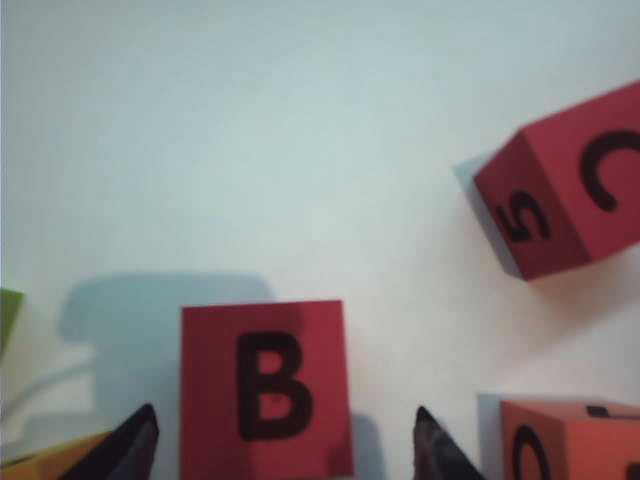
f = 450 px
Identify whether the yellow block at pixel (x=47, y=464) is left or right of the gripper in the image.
left
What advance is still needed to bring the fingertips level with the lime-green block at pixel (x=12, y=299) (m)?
0.083
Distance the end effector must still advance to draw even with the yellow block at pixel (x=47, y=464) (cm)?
2.0
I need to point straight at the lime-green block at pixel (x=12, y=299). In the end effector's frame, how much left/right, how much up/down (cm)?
11.9 to the left, 3.0 down
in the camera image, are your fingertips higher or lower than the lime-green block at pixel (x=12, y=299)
lower
